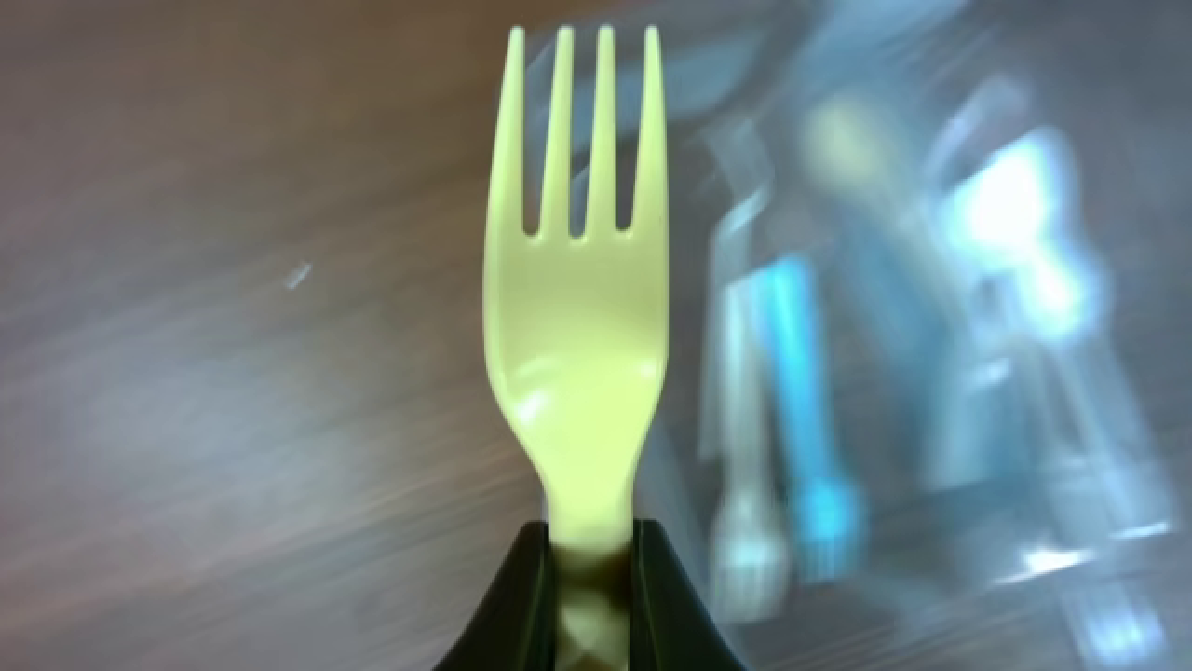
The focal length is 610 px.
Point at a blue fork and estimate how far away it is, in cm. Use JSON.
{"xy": [826, 500], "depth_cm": 29.7}
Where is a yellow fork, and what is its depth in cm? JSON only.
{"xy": [606, 362], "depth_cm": 9.5}
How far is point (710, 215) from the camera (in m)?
0.308
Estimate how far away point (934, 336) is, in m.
0.306
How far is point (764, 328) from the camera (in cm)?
30.4
